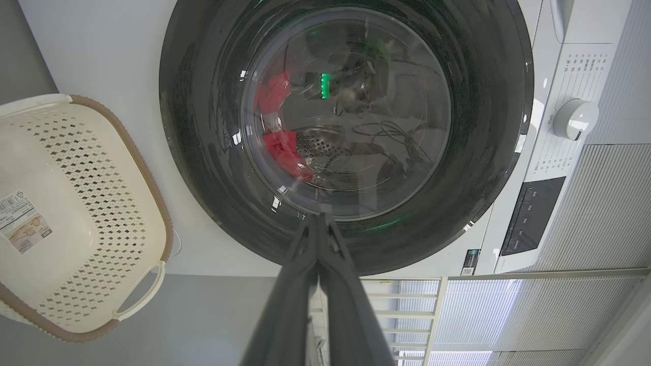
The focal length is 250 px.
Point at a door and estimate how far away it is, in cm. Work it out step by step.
Pixel: (203, 167)
Endpoints: (166, 137), (518, 137)
Span in the image = 518 − 166 = 352 px
Real span ≈ 43.8 cm
Distance = focal length × real span ÷ span in the image = 250 × 43.8 ÷ 352 = 31.1 cm
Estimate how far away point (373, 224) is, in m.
0.38
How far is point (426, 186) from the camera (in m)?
0.35
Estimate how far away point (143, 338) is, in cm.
51.4
